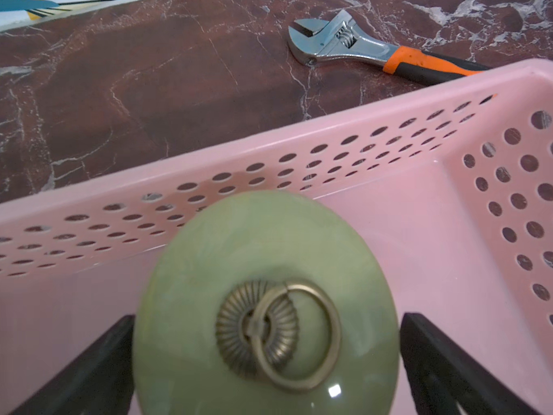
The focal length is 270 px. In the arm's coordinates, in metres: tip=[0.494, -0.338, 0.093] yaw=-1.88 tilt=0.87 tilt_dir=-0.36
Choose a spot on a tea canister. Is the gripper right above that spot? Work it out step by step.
Tea canister: at (262, 262)
Spot straight below the gripper: (271, 325)
Error right in the picture ≈ -0.004 m
Error up in the picture ≈ 0.018 m
Picture right, in the arm's axes = (cos(yaw), sin(yaw)) = (cos(-1.88), sin(-1.88)) = (-0.304, -0.953)
Picture up, in the arm's axes = (-sin(yaw), cos(yaw)) = (0.953, -0.304)
Move = error right × picture right + error up × picture up = -0.004 × (-0.304, -0.953) + 0.018 × (0.953, -0.304) = (0.018, -0.002) m
New position = tip + move = (0.494, -0.338) + (0.018, -0.002) = (0.512, -0.340) m
Distance to move = √(0.018² + (-0.002)²) = 0.018 m
Lined up (within 0.02 m)? 0.018 < 0.02, so yes
